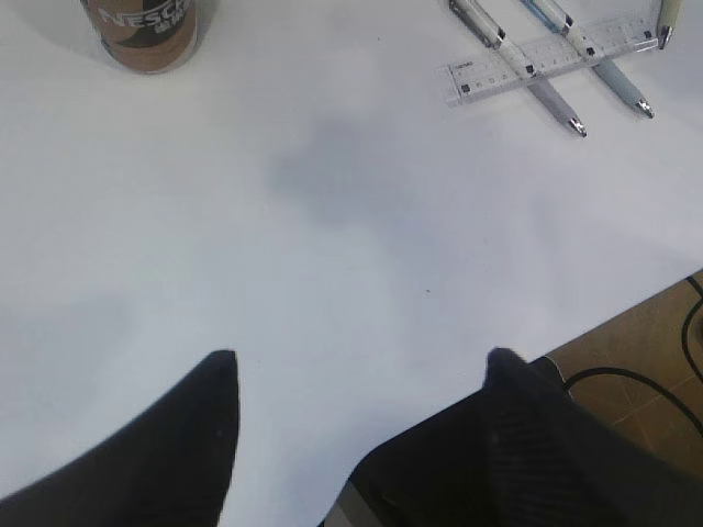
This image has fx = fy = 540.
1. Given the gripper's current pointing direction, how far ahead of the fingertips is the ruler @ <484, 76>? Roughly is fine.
Roughly 29 centimeters.
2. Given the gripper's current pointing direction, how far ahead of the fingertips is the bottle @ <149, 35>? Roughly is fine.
Roughly 21 centimeters.
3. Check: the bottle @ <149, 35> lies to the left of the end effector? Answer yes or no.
yes
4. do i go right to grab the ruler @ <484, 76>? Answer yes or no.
yes
